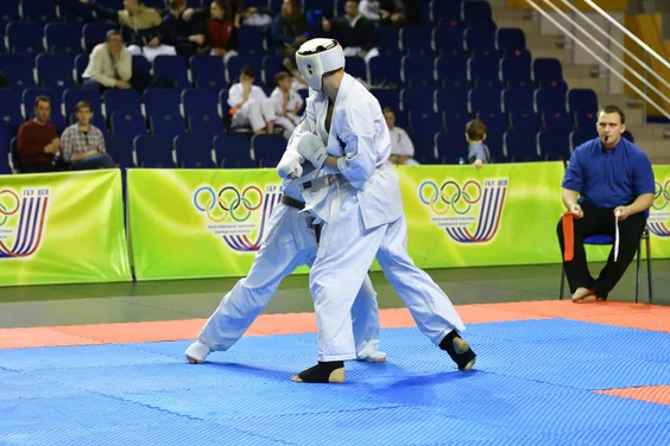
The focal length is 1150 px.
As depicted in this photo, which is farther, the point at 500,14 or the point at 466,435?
the point at 500,14

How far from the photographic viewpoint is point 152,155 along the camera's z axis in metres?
13.1

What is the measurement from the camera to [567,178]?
31.7 feet

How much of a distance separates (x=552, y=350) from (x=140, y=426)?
3.01 meters

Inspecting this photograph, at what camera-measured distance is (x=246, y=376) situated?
20.0ft

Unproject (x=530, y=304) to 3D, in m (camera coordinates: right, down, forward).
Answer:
(1.59, 0.66, 9.32)

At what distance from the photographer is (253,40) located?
15.6 m

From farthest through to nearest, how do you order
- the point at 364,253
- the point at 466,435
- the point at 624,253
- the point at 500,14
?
the point at 500,14, the point at 624,253, the point at 364,253, the point at 466,435

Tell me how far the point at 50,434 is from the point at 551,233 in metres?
8.68

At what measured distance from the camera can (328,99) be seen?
606cm

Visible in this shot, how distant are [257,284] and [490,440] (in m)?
2.02

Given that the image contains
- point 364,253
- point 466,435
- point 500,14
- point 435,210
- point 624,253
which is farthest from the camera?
point 500,14

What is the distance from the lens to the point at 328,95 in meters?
6.03

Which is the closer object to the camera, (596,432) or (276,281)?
(596,432)

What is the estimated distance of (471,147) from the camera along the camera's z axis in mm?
12542

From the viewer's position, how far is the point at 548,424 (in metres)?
4.99

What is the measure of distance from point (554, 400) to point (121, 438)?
6.88 ft

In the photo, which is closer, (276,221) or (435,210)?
(276,221)

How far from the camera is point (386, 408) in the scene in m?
5.32

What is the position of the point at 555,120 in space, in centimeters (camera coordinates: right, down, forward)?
(310, -144, 1613)

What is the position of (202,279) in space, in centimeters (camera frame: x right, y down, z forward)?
(-126, 54, 1088)

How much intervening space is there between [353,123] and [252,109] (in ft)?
26.9

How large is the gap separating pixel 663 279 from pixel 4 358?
22.3 feet
